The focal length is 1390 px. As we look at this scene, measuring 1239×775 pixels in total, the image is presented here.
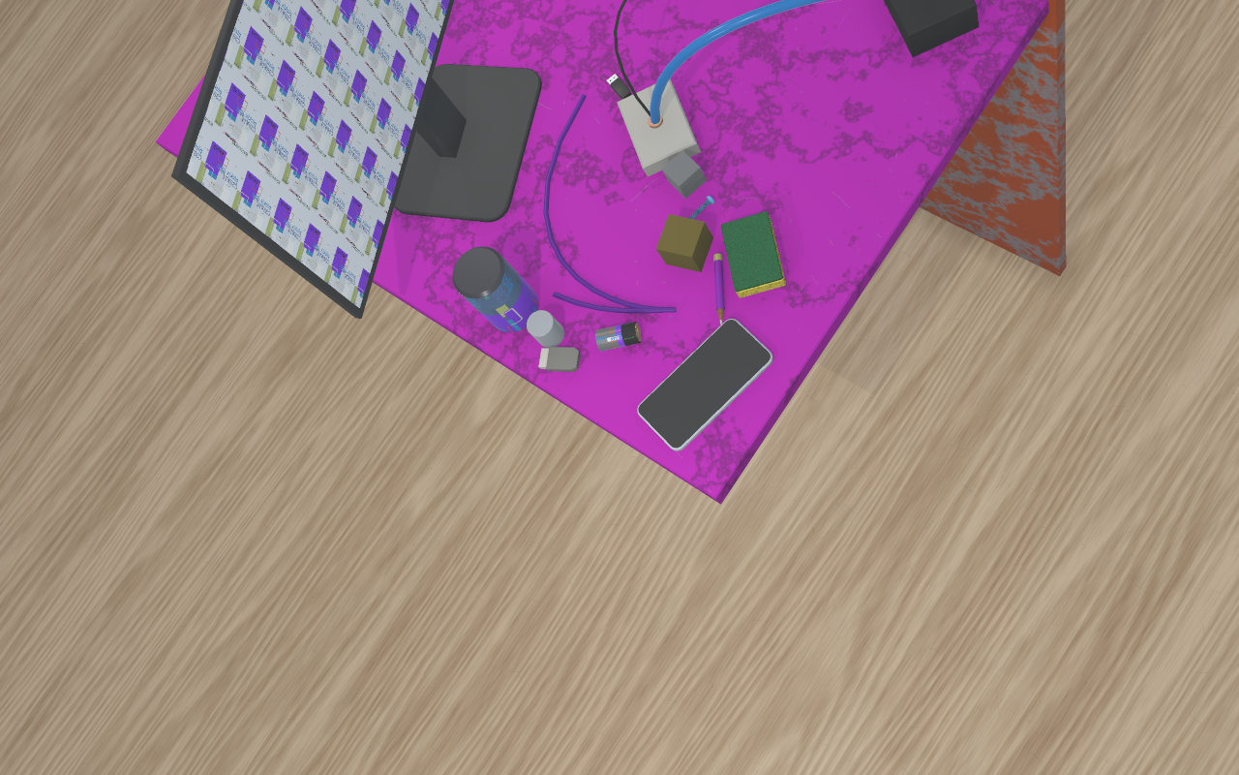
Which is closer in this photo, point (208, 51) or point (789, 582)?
point (789, 582)

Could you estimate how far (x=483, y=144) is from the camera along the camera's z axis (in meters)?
1.807

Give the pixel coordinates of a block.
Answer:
[683,173]

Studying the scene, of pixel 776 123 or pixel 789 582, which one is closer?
pixel 776 123

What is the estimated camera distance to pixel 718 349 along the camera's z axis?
162.1 cm

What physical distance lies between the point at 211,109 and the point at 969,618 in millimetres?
1496

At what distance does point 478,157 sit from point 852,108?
1.585 ft

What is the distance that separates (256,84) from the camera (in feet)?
4.537

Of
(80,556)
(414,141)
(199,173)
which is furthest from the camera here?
(80,556)

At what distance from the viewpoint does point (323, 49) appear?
148.5cm

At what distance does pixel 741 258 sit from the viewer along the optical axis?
64.14 inches

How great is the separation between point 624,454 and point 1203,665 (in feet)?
3.362

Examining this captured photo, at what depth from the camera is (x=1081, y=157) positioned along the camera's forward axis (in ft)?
8.077

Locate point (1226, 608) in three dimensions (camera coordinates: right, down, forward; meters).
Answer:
(0.947, 0.345, 2.162)

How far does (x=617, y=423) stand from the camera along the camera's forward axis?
5.375 ft

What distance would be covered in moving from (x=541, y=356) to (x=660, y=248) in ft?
0.644

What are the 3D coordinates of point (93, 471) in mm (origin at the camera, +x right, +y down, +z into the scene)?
(-1093, 174, 2881)

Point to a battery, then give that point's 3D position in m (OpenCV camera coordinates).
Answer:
[618, 336], at (-0.002, -0.060, 1.646)

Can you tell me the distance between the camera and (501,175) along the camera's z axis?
178.4cm
